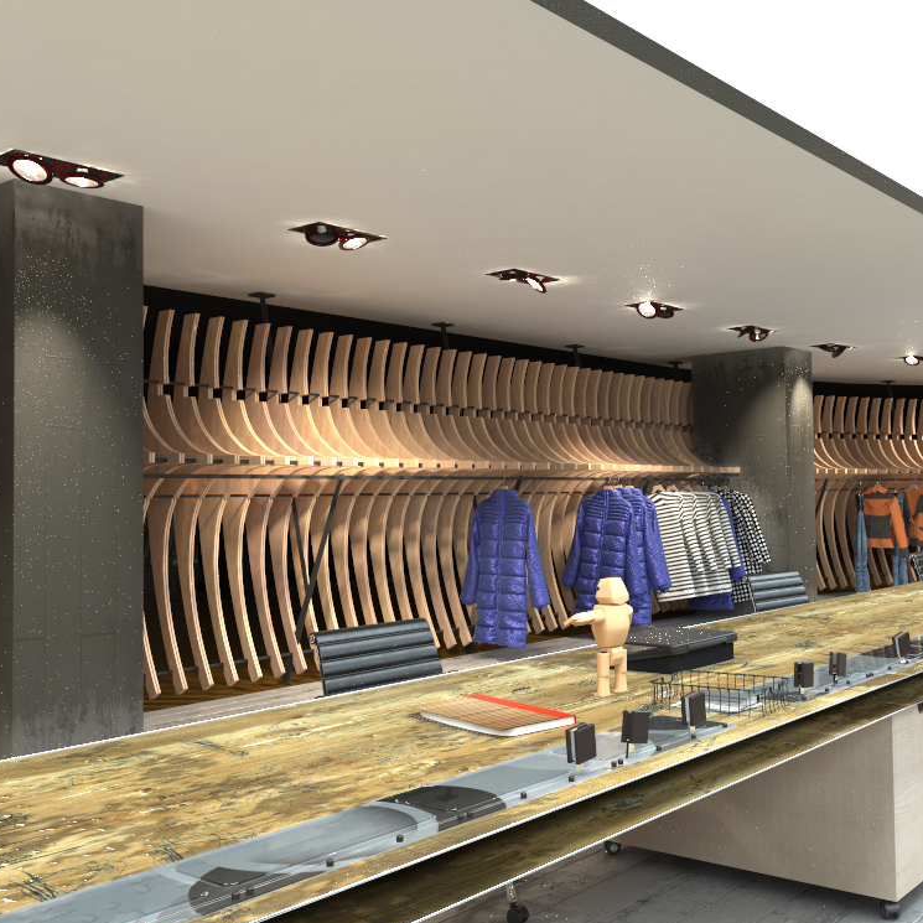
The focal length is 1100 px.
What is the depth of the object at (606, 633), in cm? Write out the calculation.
Opposite edges: (617, 577), (598, 696)
Actual span: about 31.0 cm
Span in pixels = sqrt((617 - 598)^2 + (696 - 577)^2) = 121 px
Depth = focal length * actual span / span in pixels = 1100 * 31.0 / 121 = 281.8 cm
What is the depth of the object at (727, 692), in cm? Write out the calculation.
Opposite edges: (652, 689), (794, 697)
Actual span: about 34.5 cm
Span in pixels = sqrt((794 - 652)^2 + (697 - 689)^2) = 142 px
Depth = focal length * actual span / span in pixels = 1100 * 34.5 / 142 = 267.3 cm
